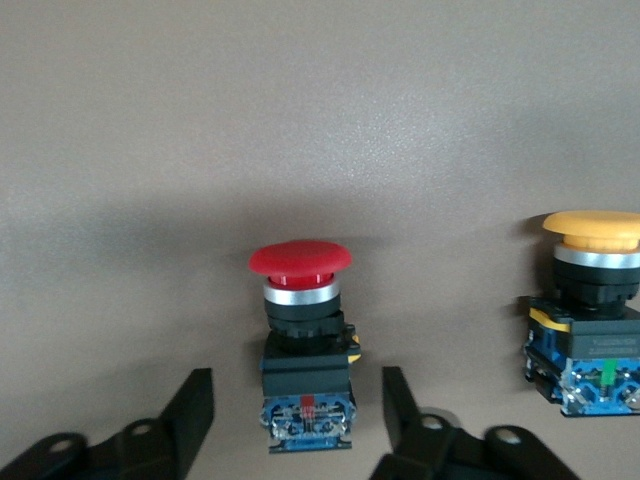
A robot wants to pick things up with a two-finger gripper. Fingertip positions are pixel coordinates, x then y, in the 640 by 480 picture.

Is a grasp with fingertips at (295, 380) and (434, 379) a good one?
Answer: No

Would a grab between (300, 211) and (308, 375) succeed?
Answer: No

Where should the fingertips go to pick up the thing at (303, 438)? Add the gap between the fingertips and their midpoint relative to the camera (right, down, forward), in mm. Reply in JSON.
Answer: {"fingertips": [[238, 340], [381, 333]], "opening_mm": 59, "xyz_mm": [-5, 40, 160]}

